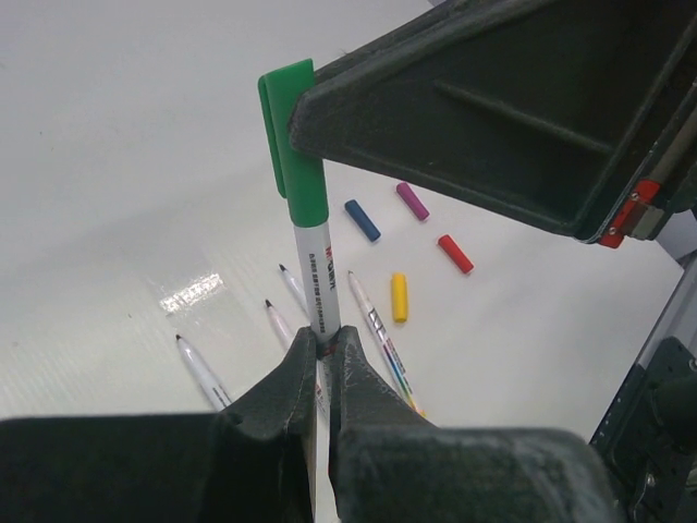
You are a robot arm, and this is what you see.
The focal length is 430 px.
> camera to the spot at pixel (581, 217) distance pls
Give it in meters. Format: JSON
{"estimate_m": 0.111}
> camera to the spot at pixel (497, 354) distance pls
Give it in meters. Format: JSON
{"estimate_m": 0.375}
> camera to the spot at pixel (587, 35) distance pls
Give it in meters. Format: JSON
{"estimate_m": 0.097}
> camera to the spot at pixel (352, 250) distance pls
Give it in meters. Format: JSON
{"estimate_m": 0.368}
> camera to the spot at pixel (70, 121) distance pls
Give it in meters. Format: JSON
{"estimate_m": 0.323}
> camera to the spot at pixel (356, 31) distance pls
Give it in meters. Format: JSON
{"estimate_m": 0.529}
